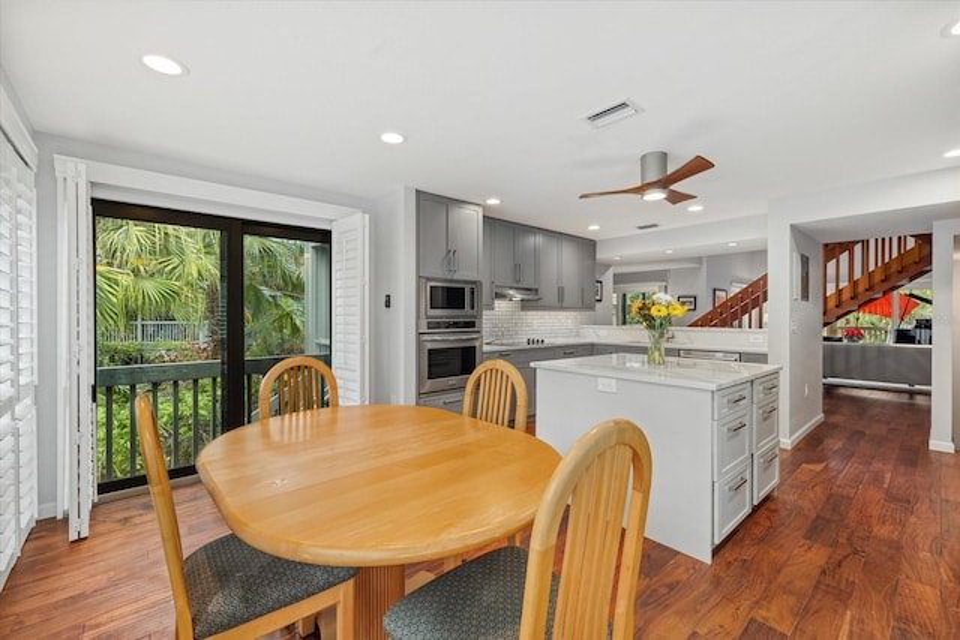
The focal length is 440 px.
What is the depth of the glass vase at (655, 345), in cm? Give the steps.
Edge pixels: (656, 329), (656, 365)
Actual span ≈ 24.2 cm
Span in pixels = 365 - 329 = 36 px
Distance from the camera = focal length × actual span / span in pixels = 440 × 24.2 / 36 = 295.8 cm
